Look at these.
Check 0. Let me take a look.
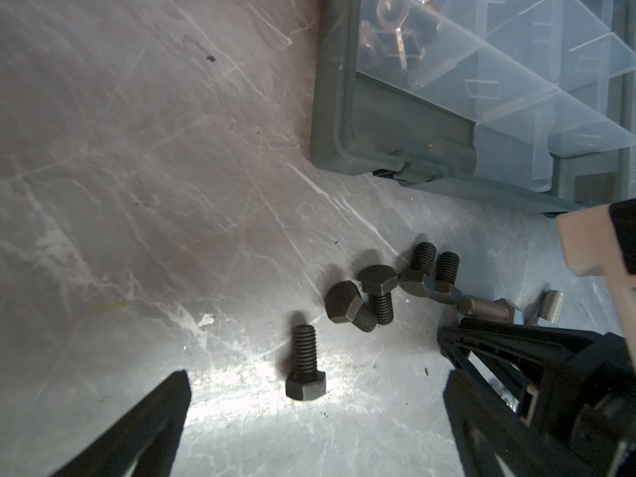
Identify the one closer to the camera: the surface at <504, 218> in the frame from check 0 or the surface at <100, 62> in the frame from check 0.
The surface at <100, 62> in the frame from check 0.
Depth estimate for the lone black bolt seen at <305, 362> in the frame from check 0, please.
Its depth is about 149 mm.
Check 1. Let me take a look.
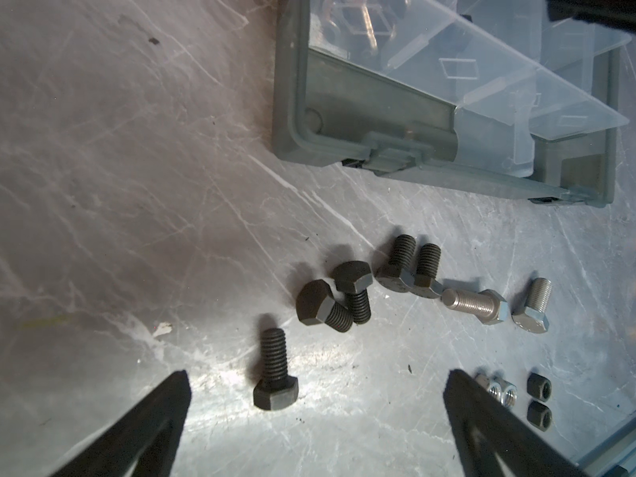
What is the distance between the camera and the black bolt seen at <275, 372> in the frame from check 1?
Depth: 139 mm.
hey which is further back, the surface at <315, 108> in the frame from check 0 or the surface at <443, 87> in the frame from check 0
It would be the surface at <443, 87> in the frame from check 0.
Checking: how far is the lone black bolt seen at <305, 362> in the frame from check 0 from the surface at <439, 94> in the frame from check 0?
Just about 186 mm.
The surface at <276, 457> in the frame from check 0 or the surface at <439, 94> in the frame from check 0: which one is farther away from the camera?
The surface at <439, 94> in the frame from check 0.
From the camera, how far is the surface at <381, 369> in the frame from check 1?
Roughly 188 mm.
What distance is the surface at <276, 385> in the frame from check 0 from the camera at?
The surface at <276, 385> in the frame from check 0 sits about 157 mm away.
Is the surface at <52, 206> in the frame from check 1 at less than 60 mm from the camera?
Nope.
